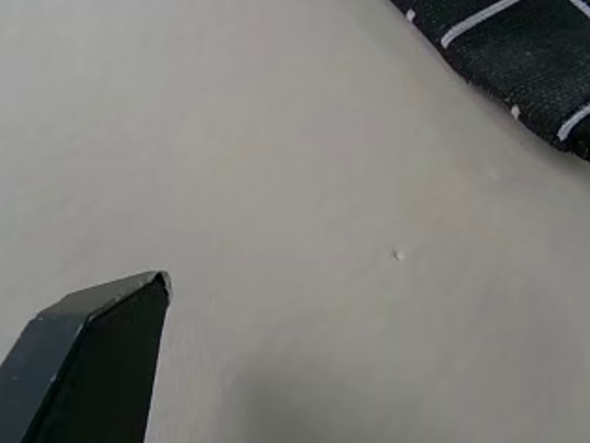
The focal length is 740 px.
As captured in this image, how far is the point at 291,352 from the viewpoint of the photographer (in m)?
0.13

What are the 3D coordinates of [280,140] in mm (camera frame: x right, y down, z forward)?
(-3, -17, 153)

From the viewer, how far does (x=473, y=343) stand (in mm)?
133

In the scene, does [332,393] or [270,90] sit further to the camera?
[270,90]

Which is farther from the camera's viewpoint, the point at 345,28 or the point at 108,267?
the point at 345,28

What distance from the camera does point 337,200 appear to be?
0.15 metres

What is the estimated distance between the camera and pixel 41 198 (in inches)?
5.55

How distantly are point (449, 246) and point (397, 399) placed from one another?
3.4 cm

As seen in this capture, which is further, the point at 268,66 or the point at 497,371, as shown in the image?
the point at 268,66

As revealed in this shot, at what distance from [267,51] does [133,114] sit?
1.31 inches

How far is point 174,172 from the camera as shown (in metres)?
0.15

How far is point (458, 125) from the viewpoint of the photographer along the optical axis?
159 millimetres

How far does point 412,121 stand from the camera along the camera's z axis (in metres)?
0.16

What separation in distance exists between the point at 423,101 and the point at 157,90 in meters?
0.06

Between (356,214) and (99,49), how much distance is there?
6.5cm

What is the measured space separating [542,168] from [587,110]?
0.02m

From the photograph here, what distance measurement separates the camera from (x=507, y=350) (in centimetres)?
13.3

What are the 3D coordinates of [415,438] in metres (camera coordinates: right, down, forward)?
(0.021, 0.037, 0.123)

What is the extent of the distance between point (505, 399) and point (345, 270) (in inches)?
1.49

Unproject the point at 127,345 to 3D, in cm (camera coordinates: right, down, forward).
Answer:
(-1.9, 1.4, 8.4)

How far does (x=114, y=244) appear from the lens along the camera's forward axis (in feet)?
0.45
